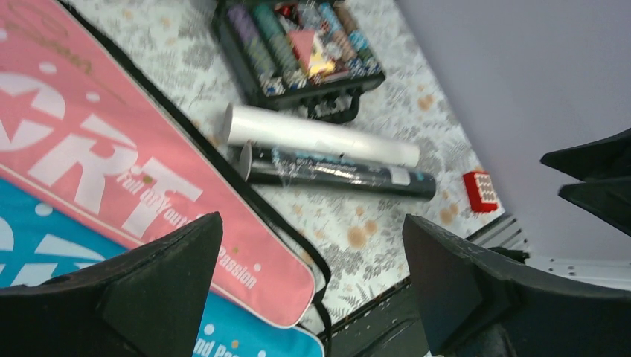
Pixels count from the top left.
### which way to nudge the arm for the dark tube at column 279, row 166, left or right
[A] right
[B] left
[B]

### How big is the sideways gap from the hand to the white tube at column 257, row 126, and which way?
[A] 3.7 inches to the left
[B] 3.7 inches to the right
[A]

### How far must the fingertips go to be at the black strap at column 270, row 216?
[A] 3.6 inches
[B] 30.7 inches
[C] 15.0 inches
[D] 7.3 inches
[C]

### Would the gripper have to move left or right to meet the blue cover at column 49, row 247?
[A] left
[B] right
[A]

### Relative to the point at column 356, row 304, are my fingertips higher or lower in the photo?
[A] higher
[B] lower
[A]

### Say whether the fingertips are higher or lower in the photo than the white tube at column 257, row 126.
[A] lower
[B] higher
[A]

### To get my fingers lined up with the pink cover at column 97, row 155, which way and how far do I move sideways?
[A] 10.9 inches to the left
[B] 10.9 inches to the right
[A]

